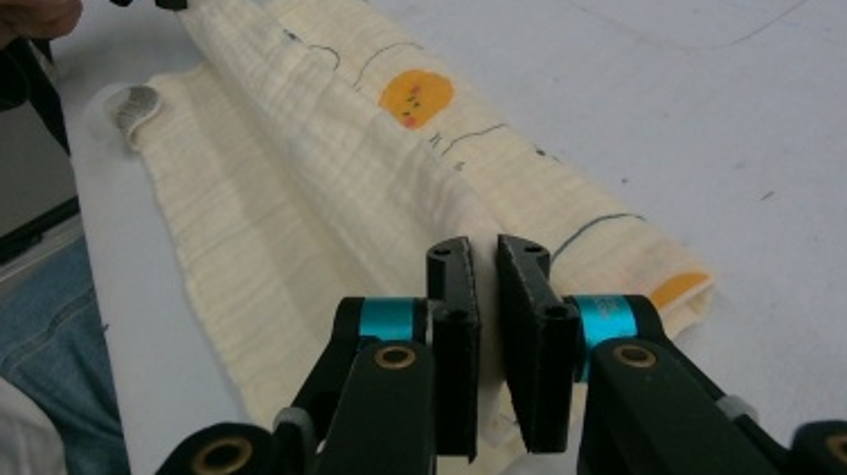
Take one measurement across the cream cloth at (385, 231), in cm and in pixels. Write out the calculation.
Real size ≈ 13.6 cm
Endpoints: (248, 408), (483, 106)
Size in the image = √((483 - 248)² + (408 - 106)²) = 383 px
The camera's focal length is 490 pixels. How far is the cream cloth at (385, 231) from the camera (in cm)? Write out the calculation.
Depth = focal length · real size / size in the image = 490 · 13.6 / 383 = 17.4 cm
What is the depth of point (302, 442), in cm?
6.3
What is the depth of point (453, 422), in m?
0.076
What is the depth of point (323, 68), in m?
0.211
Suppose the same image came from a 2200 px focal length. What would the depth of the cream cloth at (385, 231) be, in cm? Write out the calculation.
Depth = focal length · real size / size in the image = 2200 · 13.6 / 383 = 78.1 cm
